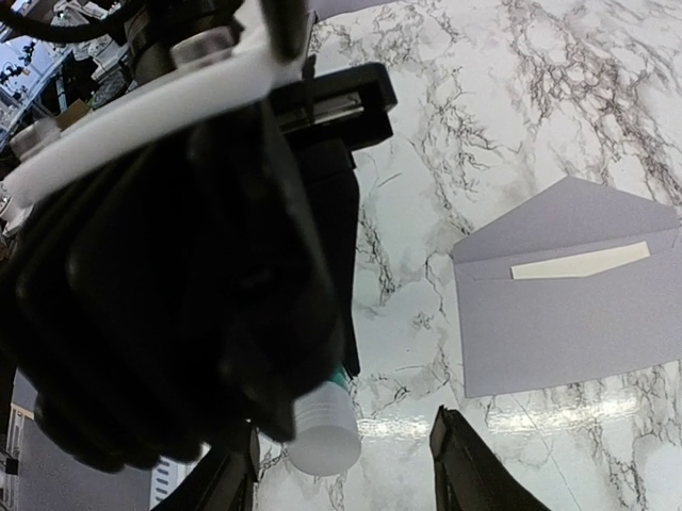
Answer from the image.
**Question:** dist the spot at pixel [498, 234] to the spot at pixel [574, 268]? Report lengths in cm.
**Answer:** 7.2 centimeters.

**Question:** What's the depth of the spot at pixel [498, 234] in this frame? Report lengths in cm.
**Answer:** 28.0 centimeters.

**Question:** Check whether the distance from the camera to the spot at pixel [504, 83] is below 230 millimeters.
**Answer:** No.

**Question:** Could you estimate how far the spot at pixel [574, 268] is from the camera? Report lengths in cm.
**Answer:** 25.3 centimeters.

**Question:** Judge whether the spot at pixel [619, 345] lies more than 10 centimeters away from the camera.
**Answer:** Yes.

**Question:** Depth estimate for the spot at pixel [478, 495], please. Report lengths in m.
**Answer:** 0.059 meters.

